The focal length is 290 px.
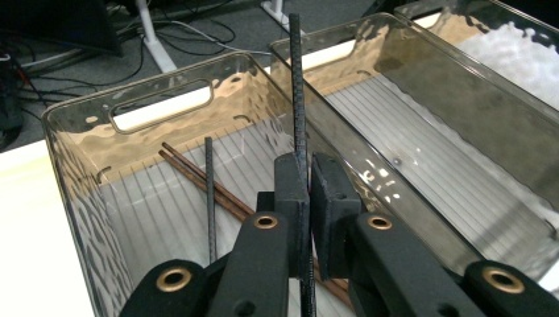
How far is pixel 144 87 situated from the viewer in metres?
0.215

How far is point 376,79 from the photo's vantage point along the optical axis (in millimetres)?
355

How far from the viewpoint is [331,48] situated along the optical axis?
0.301m

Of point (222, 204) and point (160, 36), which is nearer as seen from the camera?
point (222, 204)

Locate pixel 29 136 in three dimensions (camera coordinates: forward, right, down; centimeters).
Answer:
(114.6, -100.7, -8.5)

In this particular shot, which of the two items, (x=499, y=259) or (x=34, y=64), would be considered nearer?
(x=499, y=259)

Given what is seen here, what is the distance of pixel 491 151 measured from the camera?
0.281 m

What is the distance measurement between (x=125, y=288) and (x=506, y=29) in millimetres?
490

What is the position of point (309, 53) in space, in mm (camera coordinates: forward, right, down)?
(287, 31, -105)

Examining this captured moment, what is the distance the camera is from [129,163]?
253mm

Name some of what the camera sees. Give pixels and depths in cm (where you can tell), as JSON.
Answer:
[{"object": "black chopstick", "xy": [299, 144]}, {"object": "bin wall", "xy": [73, 178], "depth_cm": 17.9}]

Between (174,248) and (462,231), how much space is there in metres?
0.238

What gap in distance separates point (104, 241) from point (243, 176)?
115 millimetres

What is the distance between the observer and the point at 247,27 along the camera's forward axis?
1616 millimetres

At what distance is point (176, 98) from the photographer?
0.833 ft

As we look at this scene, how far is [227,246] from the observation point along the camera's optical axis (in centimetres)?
21.7

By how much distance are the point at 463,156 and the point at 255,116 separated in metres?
0.218
